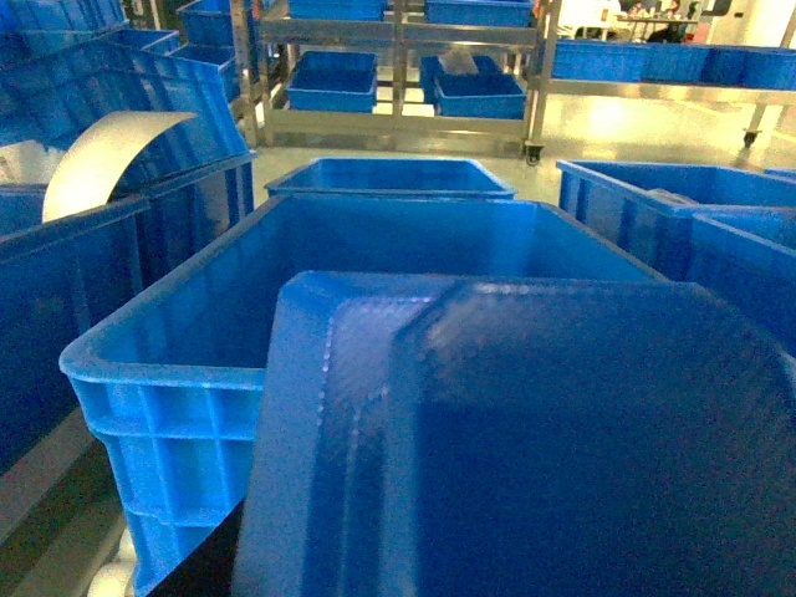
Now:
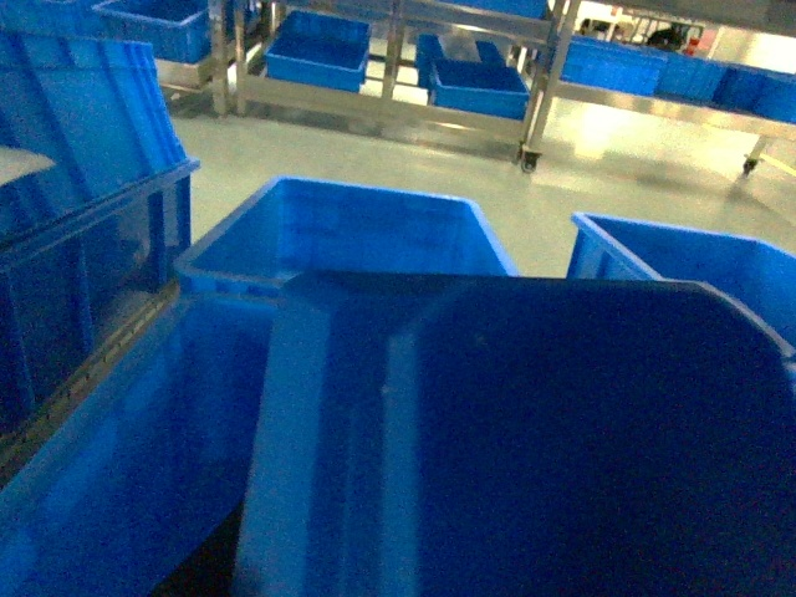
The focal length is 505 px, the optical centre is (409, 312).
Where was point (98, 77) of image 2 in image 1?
[192, 85]
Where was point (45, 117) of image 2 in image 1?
[168, 107]
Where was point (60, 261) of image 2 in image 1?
[183, 203]
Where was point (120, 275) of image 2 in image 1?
[214, 227]
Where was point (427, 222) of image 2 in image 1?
[439, 180]
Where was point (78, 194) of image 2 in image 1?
[191, 159]
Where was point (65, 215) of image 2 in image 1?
[186, 170]
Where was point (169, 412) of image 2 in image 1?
[279, 259]
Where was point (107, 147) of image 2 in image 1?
[201, 133]
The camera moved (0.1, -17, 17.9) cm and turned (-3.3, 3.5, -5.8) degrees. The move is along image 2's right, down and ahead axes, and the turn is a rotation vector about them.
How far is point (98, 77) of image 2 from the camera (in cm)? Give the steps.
Same point in image 1: (192, 85)
Lens distortion: small
Corrected for the turn = (192, 85) rotated by (3.3, -3.5, 5.8) degrees = (175, 18)
Parallax in x = 175 - 98 = 77 px
Pixels from centre = 175 - 409 = -234 px
Depth = (focal length · move right - pixels from centre · move ahead) / parallax = (505 · 0.1 - (-234) · 17.9) / 77 = (50.5 - (-4188.6)) / 77 = 4239.1 / 77 = 55.1 cm
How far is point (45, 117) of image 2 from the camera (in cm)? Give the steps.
Same point in image 1: (168, 107)
Lens distortion: small
Corrected for the turn = (168, 107) rotated by (3.3, -3.5, 5.8) degrees = (147, 39)
Parallax in x = 147 - 45 = 102 px
Pixels from centre = 147 - 409 = -262 px
Depth = (focal length · move right - pixels from centre · move ahead) / parallax = (505 · 0.1 - (-262) · 17.9) / 102 = (50.5 - (-4689.8)) / 102 = 4740.3 / 102 = 46.5 cm
